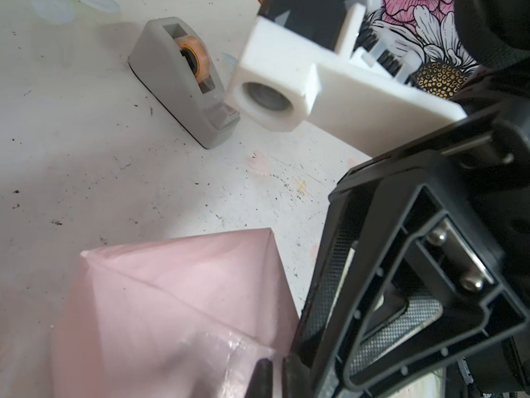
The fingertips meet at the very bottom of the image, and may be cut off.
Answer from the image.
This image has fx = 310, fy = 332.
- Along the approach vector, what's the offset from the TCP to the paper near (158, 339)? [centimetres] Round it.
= 1
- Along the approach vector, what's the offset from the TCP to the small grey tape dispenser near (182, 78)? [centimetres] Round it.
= 25
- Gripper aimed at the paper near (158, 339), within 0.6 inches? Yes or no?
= no
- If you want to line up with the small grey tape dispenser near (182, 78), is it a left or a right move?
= left
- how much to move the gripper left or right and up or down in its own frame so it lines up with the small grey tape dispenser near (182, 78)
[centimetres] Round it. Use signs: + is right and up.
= (-9, 5)
